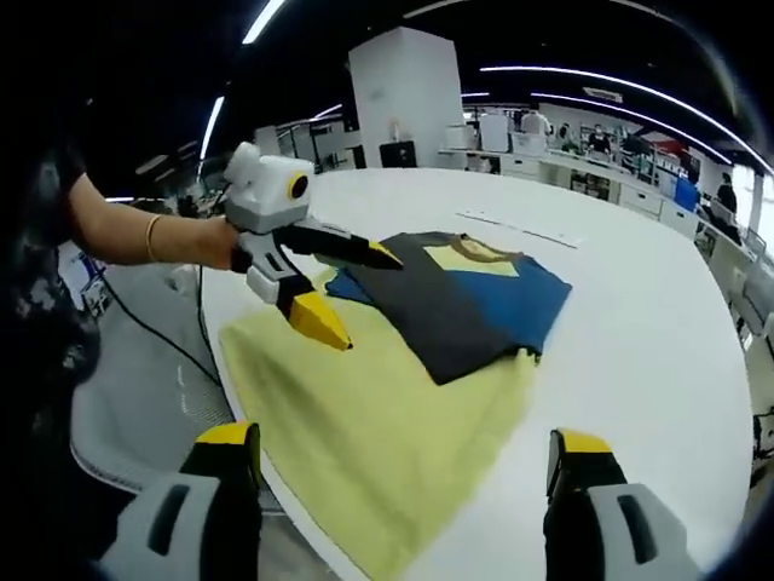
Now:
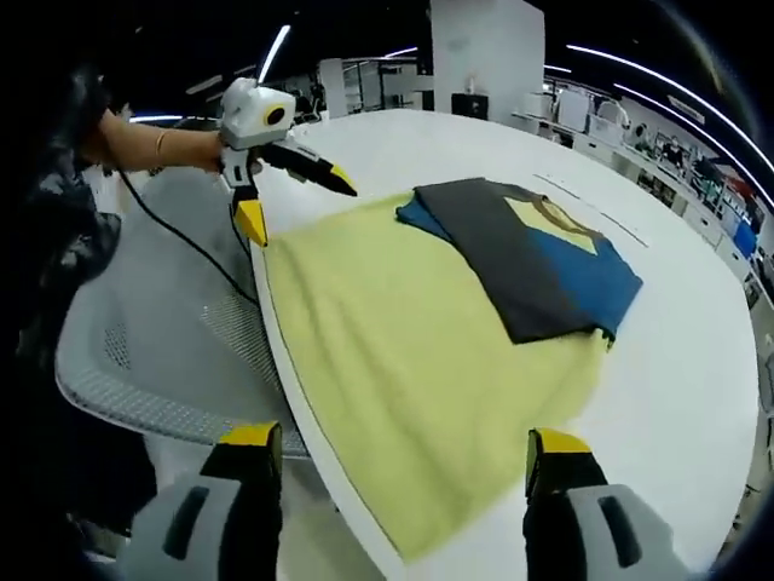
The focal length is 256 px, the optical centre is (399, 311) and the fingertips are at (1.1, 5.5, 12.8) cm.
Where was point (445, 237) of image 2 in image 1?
[368, 302]
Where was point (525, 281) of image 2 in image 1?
[444, 325]
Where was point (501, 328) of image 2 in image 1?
[425, 374]
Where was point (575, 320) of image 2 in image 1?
[496, 347]
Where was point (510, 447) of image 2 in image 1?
[449, 475]
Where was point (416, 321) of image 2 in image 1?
[349, 384]
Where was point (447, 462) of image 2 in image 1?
[393, 497]
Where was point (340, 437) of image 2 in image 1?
[303, 489]
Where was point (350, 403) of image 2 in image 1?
[305, 461]
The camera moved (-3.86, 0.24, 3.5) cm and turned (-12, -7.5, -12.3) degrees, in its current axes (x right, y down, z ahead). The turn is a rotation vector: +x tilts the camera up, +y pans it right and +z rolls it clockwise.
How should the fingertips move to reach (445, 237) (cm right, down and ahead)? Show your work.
In image 1: (368, 302)
Lens distortion: small
With the camera's turn undone = (368, 302) rotated by (12, 7.5, 12.3) degrees = (410, 245)
Disparity in x = 410 − 445 = -35 px
Pixels from centre = 410 − 399 = 11 px
Depth = (focal length × move right − pixels from centre × move ahead) / disparity = (256 × (-3.86) − 11 × 3.5) / (-35) = (-988.16 − 38.5) / (-35) = -1026.66 / (-35) = 29.3 cm
Right of the camera ≈ 5.5 cm
Down from the camera ≈ -8.9 cm
From the fingertips = (right, down, depth) − fingertips = (5.5, -8.9, 29.3) − (1.1, 5.5, 12.8) = (4.4, -14.4, 16.5) cm
If I closed now, would that point be between the fingertips? no
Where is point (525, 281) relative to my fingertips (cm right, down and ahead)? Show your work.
In image 1: (444, 325)
Lens distortion: too large to triangulate
Depth ≈ 23.4 cm
Right of the camera ≈ 12.6 cm
Down from the camera ≈ -3.1 cm
From the fingertips = (right, down, depth) − fingertips = (12.6, -3.1, 23.4) − (1.1, 5.5, 12.8) = (11.5, -8.6, 10.6) cm
If I closed now, would that point be between the fingertips? no
